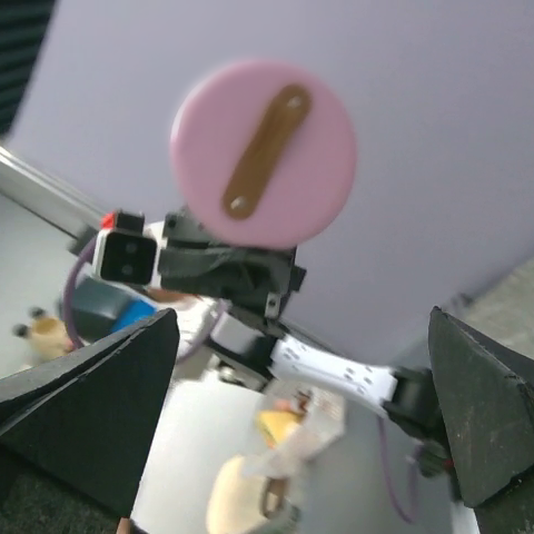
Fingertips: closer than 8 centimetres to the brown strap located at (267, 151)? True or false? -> false
